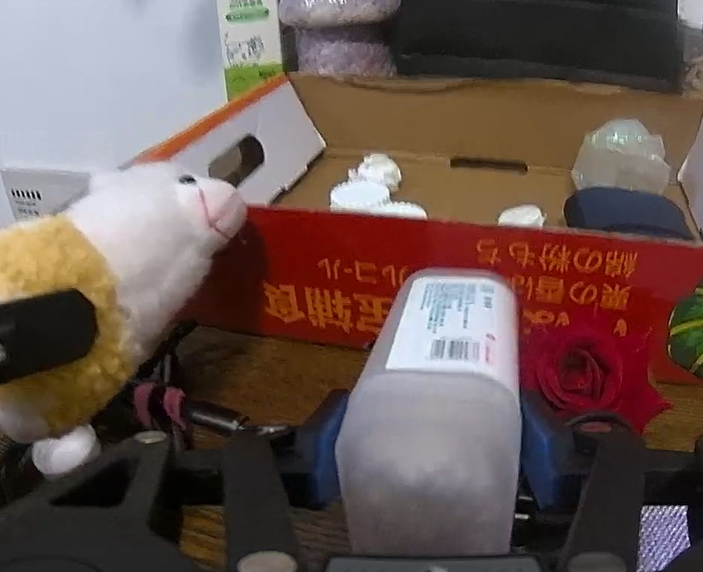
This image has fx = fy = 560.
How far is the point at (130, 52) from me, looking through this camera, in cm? From the lens, the point at (130, 52) is about 78.5 centimeters away.
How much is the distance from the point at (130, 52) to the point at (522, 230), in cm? Measured point to point, the point at (130, 52) and the point at (522, 230) are 80.4 centimeters apart.
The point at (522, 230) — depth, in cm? Seen from the camera, the point at (522, 230) lies at a depth of 18.9 centimeters.
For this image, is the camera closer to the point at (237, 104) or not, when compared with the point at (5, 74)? yes
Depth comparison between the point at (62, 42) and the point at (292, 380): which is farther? Looking at the point at (62, 42) and the point at (292, 380), the one further back is the point at (62, 42).
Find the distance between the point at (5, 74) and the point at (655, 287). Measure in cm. In the real scene, the point at (5, 74) and the point at (655, 287) are separated by 120.3 centimeters, point to point.
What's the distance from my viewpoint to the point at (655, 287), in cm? The point at (655, 287) lies at roughly 18.5 centimeters from the camera.
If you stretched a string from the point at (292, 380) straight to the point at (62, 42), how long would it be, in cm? Straight-line distance, the point at (292, 380) to the point at (62, 42): 90.1 centimeters.
